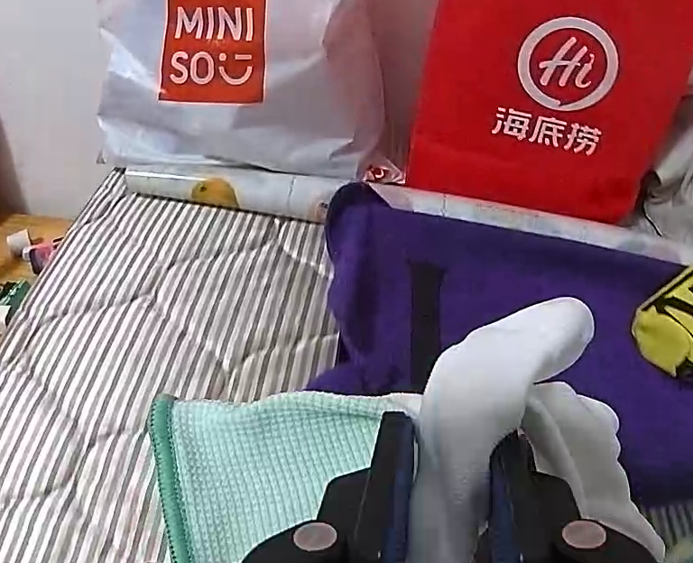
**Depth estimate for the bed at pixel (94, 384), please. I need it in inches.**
~12.9 in

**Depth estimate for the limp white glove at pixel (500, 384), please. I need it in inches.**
~4.3 in

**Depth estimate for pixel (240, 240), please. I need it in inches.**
~17.4 in

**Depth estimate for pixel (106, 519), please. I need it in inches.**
~10.5 in

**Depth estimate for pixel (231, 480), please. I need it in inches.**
~5.0 in

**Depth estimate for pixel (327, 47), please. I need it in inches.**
~14.7 in

